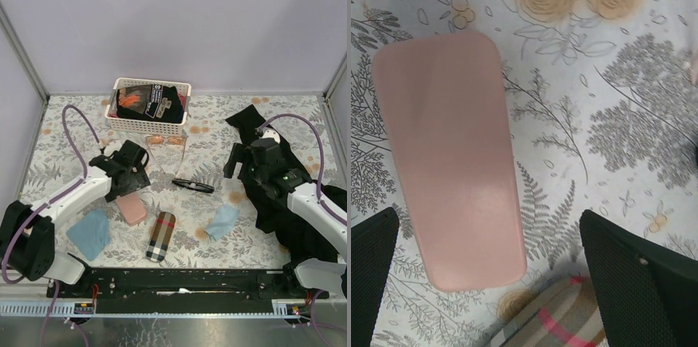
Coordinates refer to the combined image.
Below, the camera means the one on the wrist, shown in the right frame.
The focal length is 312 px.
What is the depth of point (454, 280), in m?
0.21
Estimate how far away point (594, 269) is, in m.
0.13
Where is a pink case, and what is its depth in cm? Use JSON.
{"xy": [450, 151], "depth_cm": 17.8}
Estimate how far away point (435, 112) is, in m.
0.17
